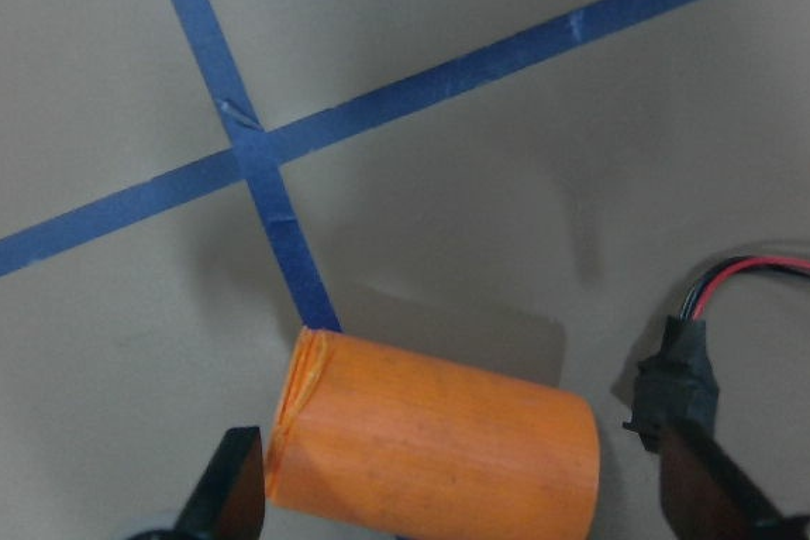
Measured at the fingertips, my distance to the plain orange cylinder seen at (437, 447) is 0.5cm.
